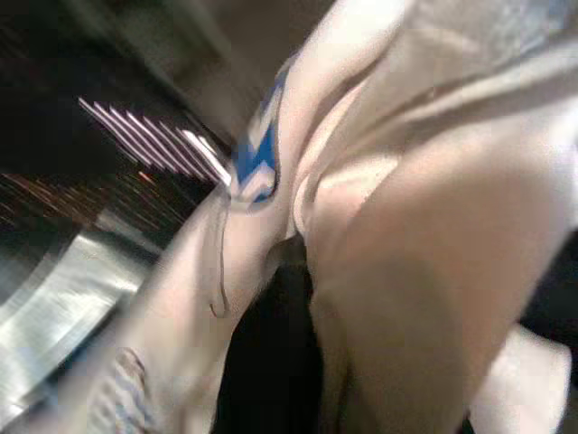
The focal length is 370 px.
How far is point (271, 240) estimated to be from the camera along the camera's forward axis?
0.094 metres

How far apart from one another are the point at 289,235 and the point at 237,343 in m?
0.031

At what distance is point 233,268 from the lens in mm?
97

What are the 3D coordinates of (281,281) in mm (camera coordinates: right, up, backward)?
(-2, -11, -66)

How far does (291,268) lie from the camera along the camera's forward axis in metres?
0.066

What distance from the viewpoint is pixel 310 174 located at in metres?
0.086

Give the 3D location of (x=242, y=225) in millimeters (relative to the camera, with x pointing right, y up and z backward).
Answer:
(-14, -2, -105)

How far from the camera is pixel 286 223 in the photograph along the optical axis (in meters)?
0.095

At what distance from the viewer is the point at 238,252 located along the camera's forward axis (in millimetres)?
98

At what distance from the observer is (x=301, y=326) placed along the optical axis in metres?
0.060

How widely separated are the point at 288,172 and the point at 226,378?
4.7 centimetres

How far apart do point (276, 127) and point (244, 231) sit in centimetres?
3.3

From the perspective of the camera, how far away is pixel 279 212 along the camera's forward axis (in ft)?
0.315

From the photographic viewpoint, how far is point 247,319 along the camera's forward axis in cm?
7.0

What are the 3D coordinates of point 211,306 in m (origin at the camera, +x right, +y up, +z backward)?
(-0.022, -0.024, -0.103)
